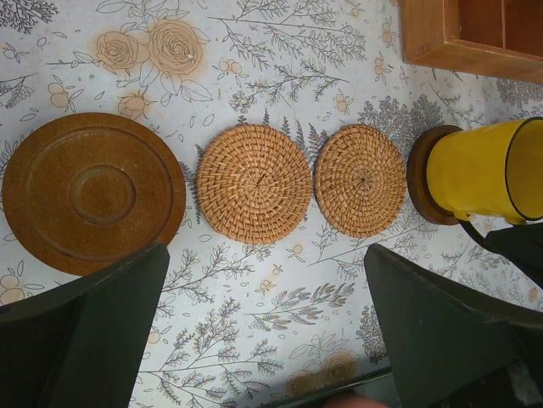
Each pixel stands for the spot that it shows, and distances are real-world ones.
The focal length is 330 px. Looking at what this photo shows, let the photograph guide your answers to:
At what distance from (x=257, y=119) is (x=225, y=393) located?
0.741 feet

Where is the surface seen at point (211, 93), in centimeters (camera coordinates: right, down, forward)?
(-4.9, -9.0, 25.8)

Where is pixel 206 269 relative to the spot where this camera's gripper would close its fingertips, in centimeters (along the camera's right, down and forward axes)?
(-4.9, 2.8, 10.9)

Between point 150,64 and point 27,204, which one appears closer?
point 27,204

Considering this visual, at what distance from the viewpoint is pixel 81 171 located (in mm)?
215

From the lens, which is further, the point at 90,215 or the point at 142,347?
the point at 90,215

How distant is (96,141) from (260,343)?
0.658 ft

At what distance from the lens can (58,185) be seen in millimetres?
209

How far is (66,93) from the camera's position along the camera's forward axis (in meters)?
0.217

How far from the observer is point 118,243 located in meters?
0.224

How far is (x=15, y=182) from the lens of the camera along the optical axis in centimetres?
19.8

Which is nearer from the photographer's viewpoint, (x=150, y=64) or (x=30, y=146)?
(x=30, y=146)

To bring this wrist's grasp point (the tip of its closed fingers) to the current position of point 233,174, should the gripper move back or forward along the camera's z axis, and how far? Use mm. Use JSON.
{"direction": "forward", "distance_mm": 111}

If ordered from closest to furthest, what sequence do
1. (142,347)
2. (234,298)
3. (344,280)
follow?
(142,347) → (234,298) → (344,280)

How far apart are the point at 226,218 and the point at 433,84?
0.273 metres

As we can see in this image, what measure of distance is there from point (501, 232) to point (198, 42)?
0.984 ft

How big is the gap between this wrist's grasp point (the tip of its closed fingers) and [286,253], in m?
0.140

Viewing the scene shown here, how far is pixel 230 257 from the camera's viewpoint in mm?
266

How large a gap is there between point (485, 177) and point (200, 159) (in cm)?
23.7

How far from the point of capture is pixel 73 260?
21.1 cm

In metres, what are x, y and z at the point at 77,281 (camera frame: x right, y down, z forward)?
(-0.059, 0.022, 0.098)

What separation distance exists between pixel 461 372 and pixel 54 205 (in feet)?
0.754

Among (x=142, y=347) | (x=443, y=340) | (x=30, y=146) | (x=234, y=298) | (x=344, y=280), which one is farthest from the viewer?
(x=344, y=280)

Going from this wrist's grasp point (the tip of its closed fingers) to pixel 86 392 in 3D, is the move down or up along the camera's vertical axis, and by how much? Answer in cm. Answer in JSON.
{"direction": "down", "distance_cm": 2.9}

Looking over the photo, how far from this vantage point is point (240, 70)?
26.7 cm

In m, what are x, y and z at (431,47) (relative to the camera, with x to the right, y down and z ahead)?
(0.149, -0.153, 0.309)

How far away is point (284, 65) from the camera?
28.3 cm
